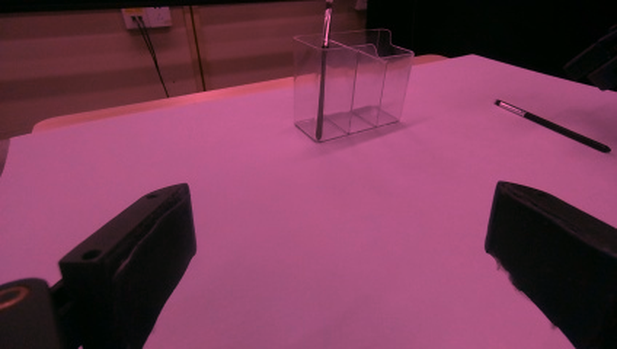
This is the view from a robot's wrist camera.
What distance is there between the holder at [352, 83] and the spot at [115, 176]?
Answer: 0.25 m
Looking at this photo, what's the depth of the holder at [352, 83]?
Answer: 0.33 m
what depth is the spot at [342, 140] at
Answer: 0.36 m
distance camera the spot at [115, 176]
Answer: 0.29 m
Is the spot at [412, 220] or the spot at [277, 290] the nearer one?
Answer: The spot at [277, 290]
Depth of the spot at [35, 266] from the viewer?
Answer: 0.21 m
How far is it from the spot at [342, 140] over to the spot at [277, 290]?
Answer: 0.20 m
